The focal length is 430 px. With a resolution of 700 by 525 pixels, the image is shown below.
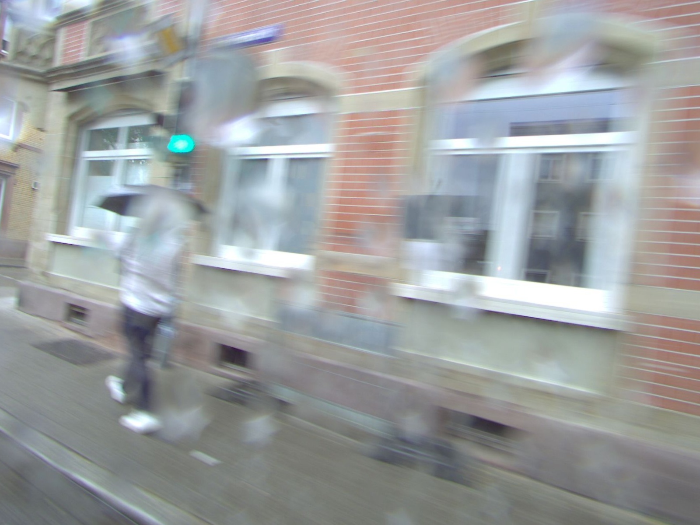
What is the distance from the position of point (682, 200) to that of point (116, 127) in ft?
23.3

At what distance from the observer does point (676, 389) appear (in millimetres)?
2895

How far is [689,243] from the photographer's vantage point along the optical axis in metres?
2.94

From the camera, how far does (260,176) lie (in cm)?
577

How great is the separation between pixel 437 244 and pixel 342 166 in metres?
1.53

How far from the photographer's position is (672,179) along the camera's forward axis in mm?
3025

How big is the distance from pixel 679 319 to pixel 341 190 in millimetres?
2885

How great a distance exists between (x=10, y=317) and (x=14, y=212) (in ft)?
51.9

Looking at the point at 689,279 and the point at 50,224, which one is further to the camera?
the point at 50,224

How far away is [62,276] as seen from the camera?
6569 mm

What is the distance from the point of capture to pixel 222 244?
5.47 meters

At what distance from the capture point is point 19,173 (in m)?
19.0

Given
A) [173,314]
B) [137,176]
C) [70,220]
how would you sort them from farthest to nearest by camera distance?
[70,220], [137,176], [173,314]

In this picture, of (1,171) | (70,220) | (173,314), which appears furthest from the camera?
(1,171)

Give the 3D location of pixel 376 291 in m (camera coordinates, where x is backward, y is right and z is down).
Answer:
(-4.03, 0.25, 0.26)

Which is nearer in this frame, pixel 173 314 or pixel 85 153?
pixel 173 314

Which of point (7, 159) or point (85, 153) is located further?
point (7, 159)

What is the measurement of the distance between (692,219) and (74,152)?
7996 millimetres

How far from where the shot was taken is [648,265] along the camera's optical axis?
3.05 meters

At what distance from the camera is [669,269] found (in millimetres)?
2995

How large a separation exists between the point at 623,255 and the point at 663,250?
9.8 inches

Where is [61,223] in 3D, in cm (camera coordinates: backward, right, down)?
(-690, -463, -60)

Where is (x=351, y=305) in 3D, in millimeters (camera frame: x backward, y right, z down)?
(-4155, 10, 402)
